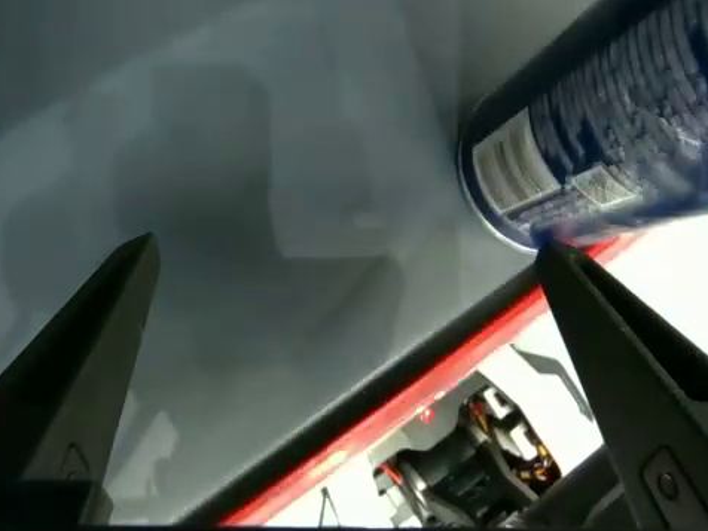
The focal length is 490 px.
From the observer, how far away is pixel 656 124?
108 mm

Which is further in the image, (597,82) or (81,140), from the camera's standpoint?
(81,140)

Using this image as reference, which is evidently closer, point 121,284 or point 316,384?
point 121,284

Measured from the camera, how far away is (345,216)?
175 millimetres

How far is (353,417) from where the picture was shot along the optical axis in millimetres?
169

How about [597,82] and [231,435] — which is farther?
[231,435]

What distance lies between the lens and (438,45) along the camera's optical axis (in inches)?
7.49

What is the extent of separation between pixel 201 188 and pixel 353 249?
5.7cm

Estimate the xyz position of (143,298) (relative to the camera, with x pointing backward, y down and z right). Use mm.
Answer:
(-113, 8, -50)

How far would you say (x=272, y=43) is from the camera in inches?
6.99

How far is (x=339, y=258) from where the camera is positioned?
0.567 ft

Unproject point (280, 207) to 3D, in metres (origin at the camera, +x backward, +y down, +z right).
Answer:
(-0.171, -0.020, -0.026)

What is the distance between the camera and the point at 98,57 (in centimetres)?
16.5

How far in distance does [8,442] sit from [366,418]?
0.120 metres

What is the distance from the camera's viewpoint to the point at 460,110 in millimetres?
189

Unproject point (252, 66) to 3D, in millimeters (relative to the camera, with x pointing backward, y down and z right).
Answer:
(-175, -72, -37)

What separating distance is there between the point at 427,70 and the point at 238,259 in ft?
0.330

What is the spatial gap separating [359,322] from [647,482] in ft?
0.322

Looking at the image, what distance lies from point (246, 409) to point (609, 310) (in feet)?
0.366

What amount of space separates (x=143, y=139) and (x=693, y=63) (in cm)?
15.2

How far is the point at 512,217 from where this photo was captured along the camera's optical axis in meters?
0.169
